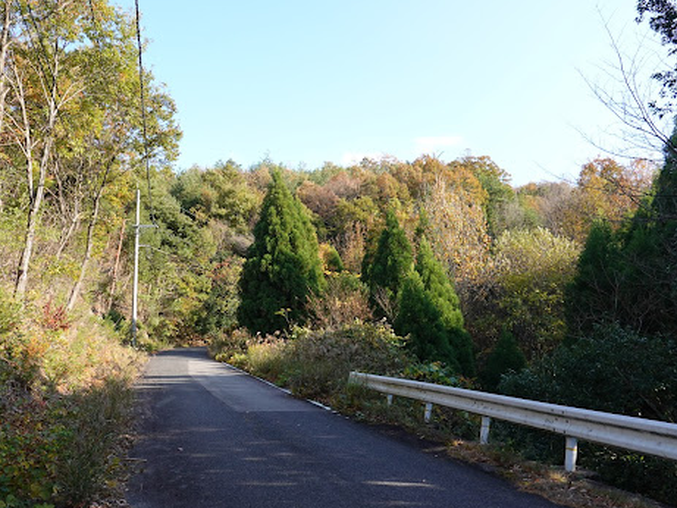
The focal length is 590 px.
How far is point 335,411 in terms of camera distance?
11290 mm

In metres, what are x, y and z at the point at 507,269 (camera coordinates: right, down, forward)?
(7.97, 0.74, 27.94)

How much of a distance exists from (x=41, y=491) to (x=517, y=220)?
42801mm

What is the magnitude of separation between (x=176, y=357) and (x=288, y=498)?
30.1 metres

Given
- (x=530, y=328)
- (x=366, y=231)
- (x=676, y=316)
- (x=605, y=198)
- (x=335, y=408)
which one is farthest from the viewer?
(x=366, y=231)

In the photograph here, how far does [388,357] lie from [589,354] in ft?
14.8

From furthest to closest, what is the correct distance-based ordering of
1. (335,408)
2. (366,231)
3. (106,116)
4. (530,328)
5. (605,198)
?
(366,231), (605,198), (530,328), (106,116), (335,408)

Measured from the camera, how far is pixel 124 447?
8.14 m

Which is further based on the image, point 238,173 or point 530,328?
point 238,173

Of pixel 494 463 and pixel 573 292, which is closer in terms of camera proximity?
pixel 494 463

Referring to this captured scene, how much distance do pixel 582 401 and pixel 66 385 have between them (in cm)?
1017

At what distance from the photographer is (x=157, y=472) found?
6665 mm

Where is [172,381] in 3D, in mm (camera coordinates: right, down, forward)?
(-5340, 4087, 18678)

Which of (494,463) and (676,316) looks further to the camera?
(676,316)

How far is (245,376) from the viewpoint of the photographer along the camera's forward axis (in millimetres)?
21068

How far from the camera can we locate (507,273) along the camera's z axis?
2767 cm

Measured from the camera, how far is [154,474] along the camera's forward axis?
6526 millimetres

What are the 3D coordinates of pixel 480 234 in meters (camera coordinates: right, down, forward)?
(7.32, -1.01, 30.47)

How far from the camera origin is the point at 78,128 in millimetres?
18508

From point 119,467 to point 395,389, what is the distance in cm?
515

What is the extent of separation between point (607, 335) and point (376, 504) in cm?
797

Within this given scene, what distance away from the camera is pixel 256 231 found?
29413 mm

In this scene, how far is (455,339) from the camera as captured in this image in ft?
66.9
